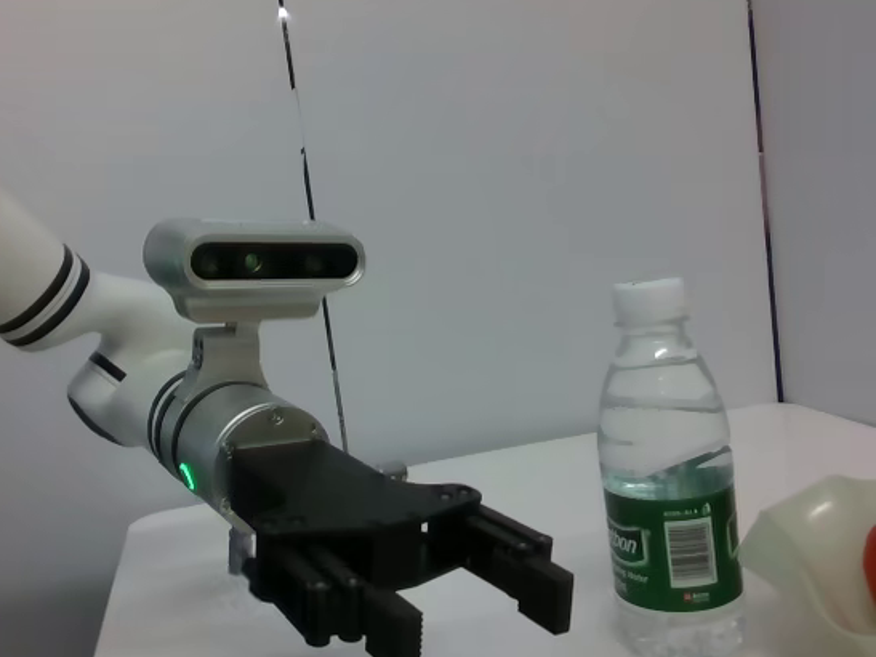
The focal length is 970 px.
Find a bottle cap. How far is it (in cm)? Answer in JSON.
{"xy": [642, 303], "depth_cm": 44.0}
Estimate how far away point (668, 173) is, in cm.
85.9
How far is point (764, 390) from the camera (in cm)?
89.8
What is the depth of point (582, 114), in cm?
84.3
